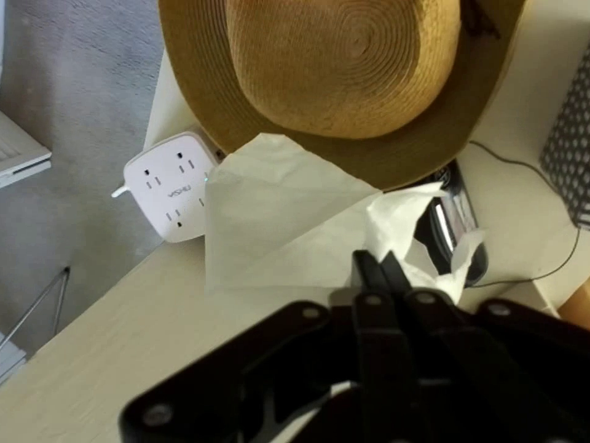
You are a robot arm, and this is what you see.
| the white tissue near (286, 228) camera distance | 176 millimetres |
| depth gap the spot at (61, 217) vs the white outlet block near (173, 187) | 1008 millimetres |
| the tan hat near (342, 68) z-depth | 314 millimetres |
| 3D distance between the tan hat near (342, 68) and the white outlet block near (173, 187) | 219 millimetres |
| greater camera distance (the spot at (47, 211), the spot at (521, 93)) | the spot at (47, 211) |
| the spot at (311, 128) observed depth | 323 millimetres |
